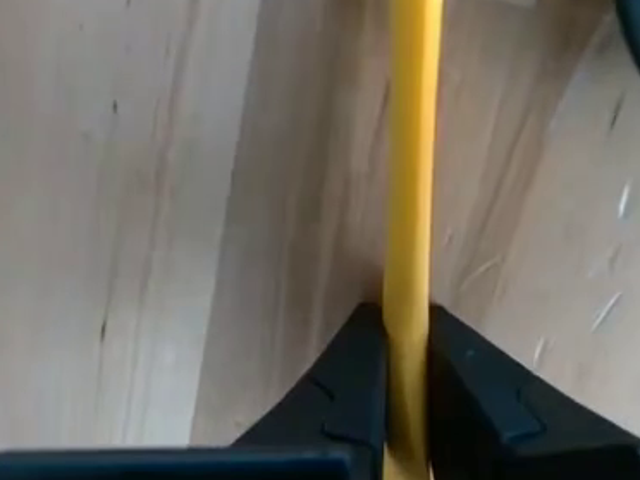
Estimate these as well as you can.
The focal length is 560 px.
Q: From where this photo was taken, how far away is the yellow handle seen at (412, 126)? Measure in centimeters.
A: 6.6 centimeters
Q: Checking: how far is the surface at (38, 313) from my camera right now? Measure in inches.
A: 3.5 inches
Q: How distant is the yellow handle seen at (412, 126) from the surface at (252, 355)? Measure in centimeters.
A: 4.5 centimeters
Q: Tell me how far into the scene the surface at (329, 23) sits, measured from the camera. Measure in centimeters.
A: 6.5 centimeters
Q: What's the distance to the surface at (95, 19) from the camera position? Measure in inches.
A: 2.7 inches
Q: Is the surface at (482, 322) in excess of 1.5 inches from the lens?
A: yes
